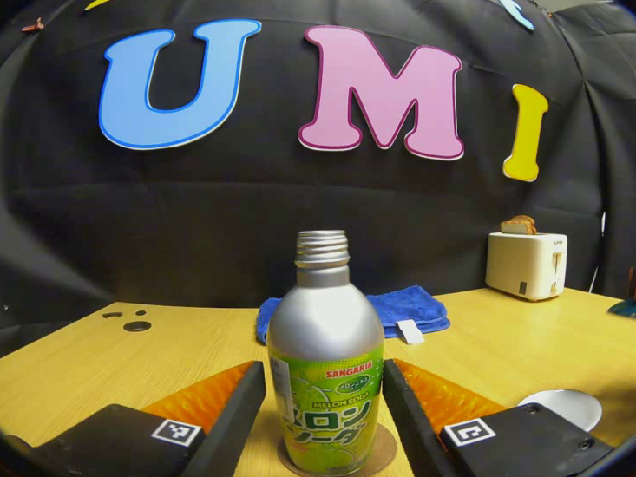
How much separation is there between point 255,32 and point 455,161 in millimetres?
516

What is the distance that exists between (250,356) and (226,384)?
0.833ft

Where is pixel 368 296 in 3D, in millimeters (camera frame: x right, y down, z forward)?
(103, 134, 544)

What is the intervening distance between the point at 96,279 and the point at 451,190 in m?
0.799

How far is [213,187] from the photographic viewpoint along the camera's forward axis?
44.6cm

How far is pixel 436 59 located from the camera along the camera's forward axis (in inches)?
17.52

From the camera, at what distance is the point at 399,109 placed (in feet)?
1.509

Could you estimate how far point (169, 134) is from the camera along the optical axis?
39.5 cm

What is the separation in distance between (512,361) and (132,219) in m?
0.675

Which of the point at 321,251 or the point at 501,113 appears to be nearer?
the point at 321,251

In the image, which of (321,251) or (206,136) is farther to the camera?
(206,136)

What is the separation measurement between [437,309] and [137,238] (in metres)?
0.587

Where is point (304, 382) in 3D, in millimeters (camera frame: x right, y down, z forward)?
(-7, 78, 115)

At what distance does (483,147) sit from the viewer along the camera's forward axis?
514mm

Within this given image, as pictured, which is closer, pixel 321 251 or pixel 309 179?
pixel 321 251

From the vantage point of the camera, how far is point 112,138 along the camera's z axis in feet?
1.194

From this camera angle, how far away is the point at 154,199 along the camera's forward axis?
432mm

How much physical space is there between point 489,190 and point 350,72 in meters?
0.429

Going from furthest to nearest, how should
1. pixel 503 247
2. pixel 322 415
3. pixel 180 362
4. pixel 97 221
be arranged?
1. pixel 503 247
2. pixel 97 221
3. pixel 180 362
4. pixel 322 415

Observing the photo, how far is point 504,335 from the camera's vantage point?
35.1cm

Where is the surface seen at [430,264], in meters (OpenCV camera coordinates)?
(0.248, 0.067, 0.566)

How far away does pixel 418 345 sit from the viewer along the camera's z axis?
367mm

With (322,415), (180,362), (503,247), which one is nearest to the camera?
(322,415)
